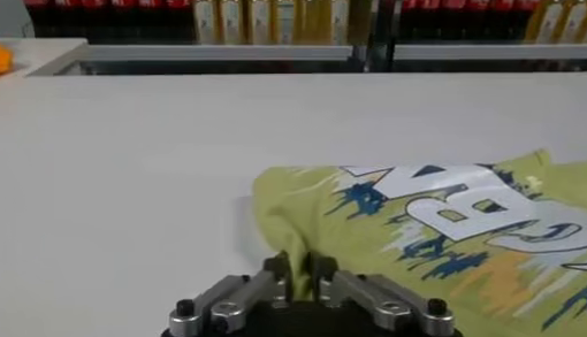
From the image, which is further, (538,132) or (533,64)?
(533,64)

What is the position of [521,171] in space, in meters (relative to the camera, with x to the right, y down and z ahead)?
(0.189, 0.003, 0.323)

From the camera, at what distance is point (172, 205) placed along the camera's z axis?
11.31 inches

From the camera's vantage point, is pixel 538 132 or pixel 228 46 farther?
pixel 228 46

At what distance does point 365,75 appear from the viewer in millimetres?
593

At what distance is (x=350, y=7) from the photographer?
106.3 centimetres

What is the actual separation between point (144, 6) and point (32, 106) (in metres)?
0.635

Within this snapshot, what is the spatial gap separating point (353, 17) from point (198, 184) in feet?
2.912

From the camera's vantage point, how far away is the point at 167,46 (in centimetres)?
100.3

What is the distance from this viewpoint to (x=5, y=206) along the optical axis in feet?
0.903

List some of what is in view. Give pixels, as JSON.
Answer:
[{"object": "T-shirt", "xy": [459, 234]}]

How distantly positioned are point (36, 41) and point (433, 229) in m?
0.837

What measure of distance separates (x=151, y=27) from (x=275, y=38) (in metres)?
0.338

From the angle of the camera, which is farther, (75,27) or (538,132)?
(75,27)

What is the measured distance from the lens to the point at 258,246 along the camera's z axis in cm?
25.2

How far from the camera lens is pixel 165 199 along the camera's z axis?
0.293 meters

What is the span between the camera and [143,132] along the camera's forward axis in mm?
392

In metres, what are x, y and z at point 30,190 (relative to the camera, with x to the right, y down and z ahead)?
(-0.213, 0.018, 0.295)
